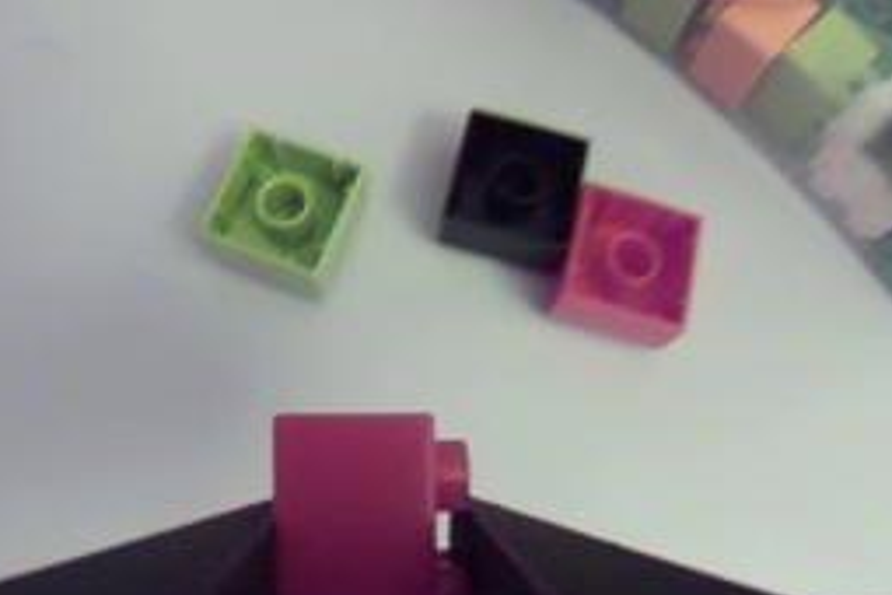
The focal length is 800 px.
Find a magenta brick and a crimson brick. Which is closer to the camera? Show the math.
Magenta brick: at (631, 260), depth ≈ 19.3 cm
Crimson brick: at (355, 530), depth ≈ 9.0 cm
Depths: 9.0 < 19.3
Answer: crimson brick
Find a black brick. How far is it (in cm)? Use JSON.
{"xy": [515, 180], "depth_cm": 20.0}
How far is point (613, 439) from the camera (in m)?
0.195
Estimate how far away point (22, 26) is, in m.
0.233
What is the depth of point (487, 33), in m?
0.231
